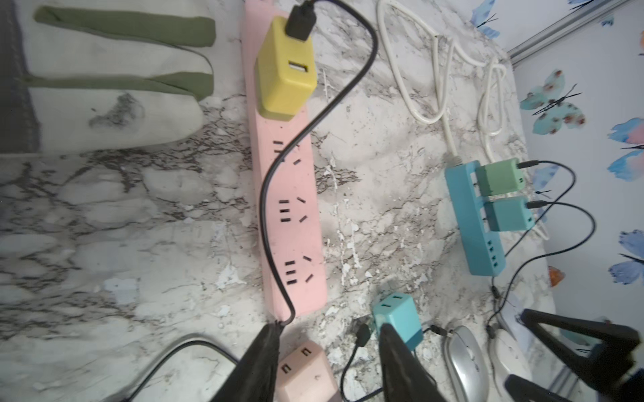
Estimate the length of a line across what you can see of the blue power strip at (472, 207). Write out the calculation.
Real size ~ 15.4 cm
Edge pixels: (461, 164), (490, 275)
Size in pixels = sqrt((490 - 461)**2 + (275 - 164)**2) = 115 px
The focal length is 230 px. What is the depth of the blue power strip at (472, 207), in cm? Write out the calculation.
Depth = focal length * real size / size in pixels = 230 * 15.4 / 115 = 30.8 cm
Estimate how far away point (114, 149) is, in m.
0.137
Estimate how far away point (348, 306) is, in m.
0.215
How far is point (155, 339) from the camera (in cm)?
13.8
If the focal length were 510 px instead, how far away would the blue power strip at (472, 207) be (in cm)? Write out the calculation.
Depth = focal length * real size / size in pixels = 510 * 15.4 / 115 = 68.3 cm
